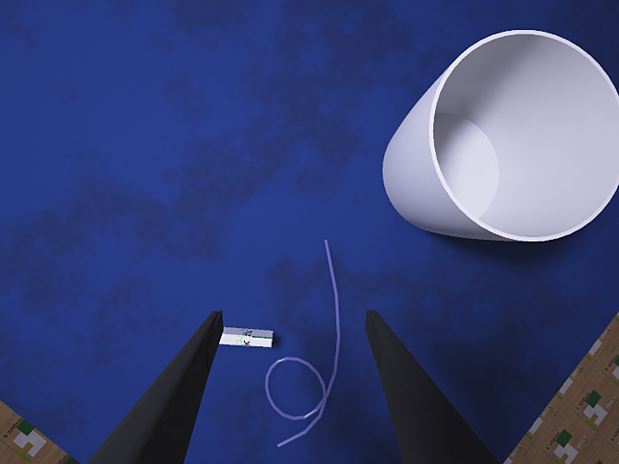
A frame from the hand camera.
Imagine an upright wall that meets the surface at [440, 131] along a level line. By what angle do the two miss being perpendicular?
0 degrees.
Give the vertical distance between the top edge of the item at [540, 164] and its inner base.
0.100 m.
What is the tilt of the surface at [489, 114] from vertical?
6 degrees.
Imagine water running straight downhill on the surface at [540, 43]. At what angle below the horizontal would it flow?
90 degrees.
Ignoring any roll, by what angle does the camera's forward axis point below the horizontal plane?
85 degrees.
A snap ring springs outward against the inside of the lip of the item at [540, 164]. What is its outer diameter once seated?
0.120 m.
